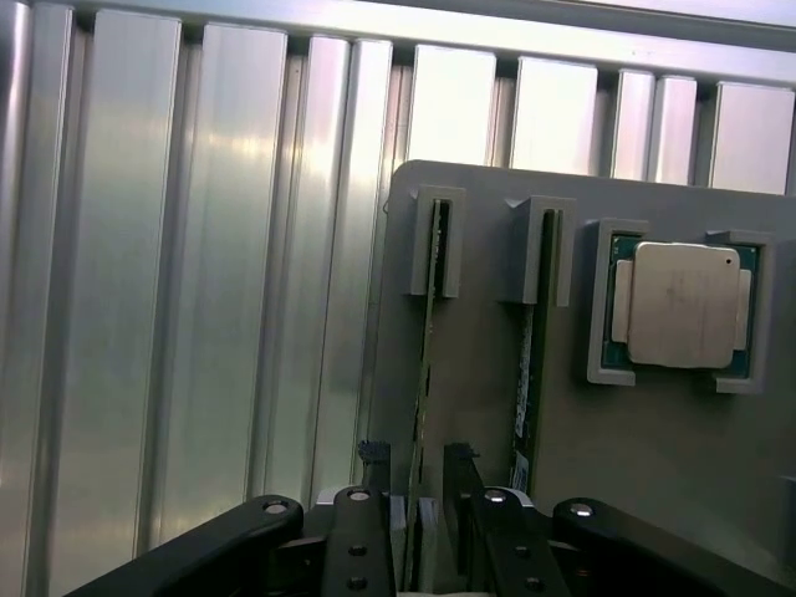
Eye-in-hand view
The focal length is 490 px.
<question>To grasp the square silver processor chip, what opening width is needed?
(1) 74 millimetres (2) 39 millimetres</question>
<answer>(2) 39 millimetres</answer>
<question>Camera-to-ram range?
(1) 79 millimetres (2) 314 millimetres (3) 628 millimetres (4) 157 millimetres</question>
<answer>(4) 157 millimetres</answer>
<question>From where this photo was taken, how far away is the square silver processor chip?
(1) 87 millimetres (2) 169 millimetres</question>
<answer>(2) 169 millimetres</answer>
